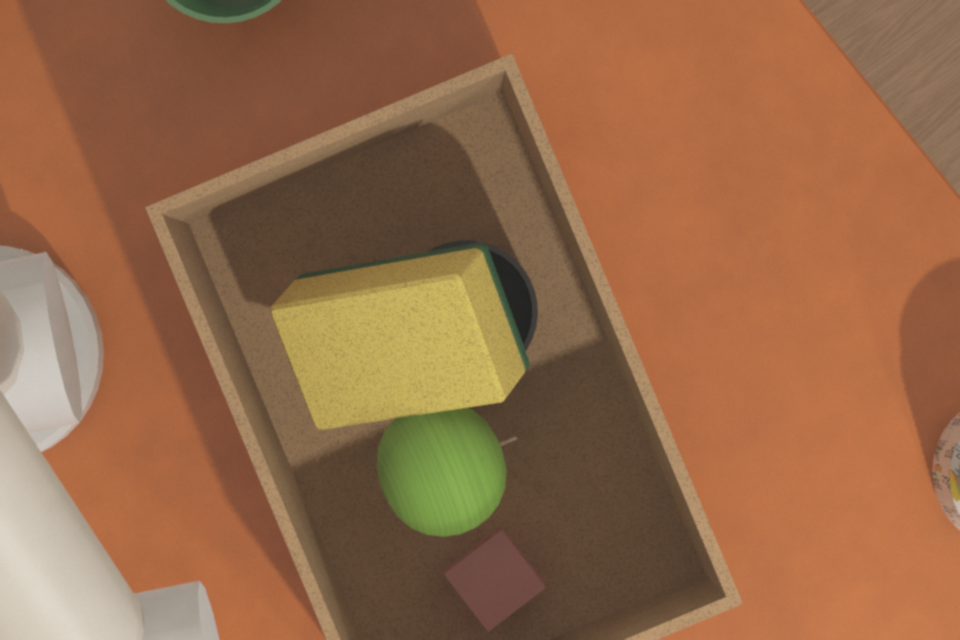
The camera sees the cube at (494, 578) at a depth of 1.9 m.
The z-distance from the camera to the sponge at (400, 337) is 1.9 m.
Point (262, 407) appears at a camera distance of 2.0 m.
